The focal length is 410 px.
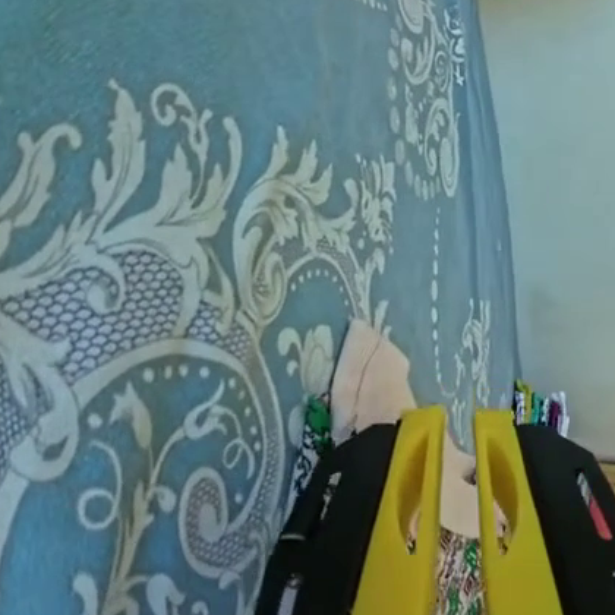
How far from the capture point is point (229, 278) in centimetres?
15.9

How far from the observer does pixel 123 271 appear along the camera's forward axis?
0.395 ft

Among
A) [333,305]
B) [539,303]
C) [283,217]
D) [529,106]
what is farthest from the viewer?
[539,303]

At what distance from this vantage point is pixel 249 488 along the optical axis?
162 millimetres

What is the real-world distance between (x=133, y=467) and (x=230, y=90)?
140 mm

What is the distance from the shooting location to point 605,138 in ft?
2.078

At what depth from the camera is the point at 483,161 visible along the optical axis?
59.5 cm

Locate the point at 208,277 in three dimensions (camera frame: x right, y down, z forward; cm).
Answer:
(-3.5, -1.1, 15.0)

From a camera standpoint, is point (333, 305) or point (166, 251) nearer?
point (166, 251)

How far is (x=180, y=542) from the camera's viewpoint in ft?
0.410

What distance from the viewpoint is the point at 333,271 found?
23.4cm

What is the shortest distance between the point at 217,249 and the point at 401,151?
0.734 ft

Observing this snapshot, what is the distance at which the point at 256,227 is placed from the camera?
0.573ft

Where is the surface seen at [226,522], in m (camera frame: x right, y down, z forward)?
(-0.036, 0.078, 0.147)

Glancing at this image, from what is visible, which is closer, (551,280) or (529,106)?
(529,106)

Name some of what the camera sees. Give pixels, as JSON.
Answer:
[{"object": "blue bedspread", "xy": [43, 195]}, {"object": "patterned shirt", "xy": [463, 608]}]

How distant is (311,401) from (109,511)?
0.381ft
